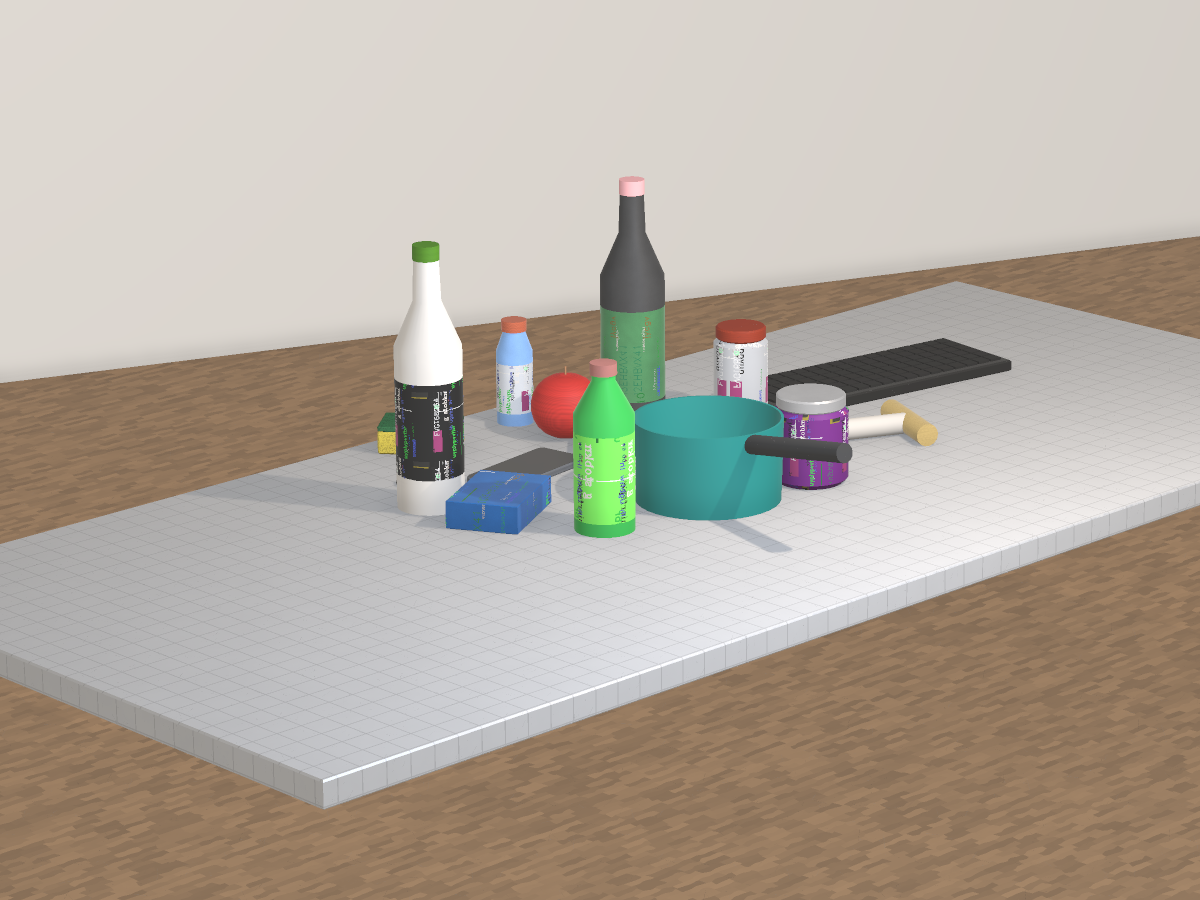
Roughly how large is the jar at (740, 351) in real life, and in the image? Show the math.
Physical size ~ 9.1 cm
Endpoints: (740, 319), (740, 396)
Size in pixels = 396 - 319 = 77 px
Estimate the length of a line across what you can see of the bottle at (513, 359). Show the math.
Physical size ~ 13.3 cm
Endpoints: (513, 316), (515, 426)
Size in pixels = sqrt((515 - 513)**2 + (426 - 316)**2) = 110 px
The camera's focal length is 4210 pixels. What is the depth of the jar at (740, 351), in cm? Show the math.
Depth = focal length * physical size / size in pixels = 4210 * 9.1 / 77 = 497.5 cm
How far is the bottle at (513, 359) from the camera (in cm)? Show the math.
Depth = focal length * physical size / size in pixels = 4210 * 13.3 / 110 = 509.0 cm
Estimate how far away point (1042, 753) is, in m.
5.977
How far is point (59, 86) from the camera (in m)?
7.726
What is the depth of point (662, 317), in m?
4.943
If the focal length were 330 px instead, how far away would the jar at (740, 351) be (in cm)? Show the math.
Depth = focal length * physical size / size in pixels = 330 * 9.1 / 77 = 39.0 cm
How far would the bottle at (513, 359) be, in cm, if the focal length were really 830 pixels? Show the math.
Depth = focal length * physical size / size in pixels = 830 * 13.3 / 110 = 100.4 cm
